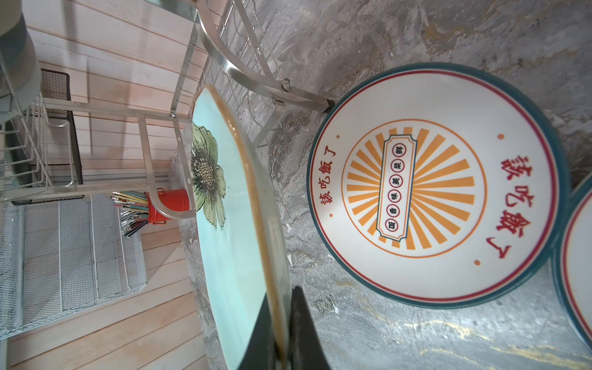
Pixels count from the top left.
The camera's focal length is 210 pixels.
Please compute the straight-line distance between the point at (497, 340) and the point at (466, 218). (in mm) Around 92 mm.
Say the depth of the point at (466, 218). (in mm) Around 168 mm.
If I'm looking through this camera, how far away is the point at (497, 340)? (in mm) Around 164 mm.
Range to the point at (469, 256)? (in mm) Around 165 mm.
